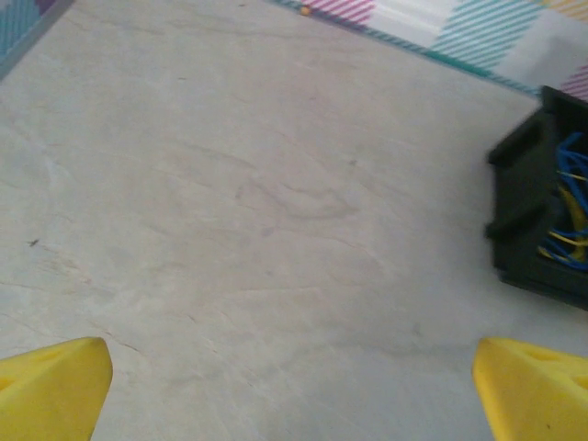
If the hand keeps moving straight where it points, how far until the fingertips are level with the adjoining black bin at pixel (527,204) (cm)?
Approximately 19.6cm.
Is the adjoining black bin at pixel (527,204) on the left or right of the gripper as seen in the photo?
Right.
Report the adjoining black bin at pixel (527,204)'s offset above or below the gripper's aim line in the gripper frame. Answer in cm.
4.1cm down.
